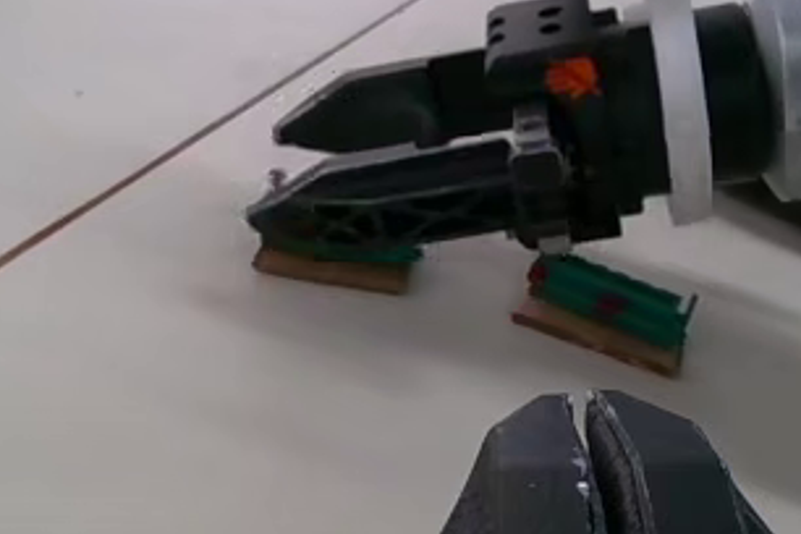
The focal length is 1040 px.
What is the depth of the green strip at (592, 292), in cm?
29.4
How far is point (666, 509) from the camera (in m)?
0.07
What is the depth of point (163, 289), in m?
0.28
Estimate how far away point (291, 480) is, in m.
0.24
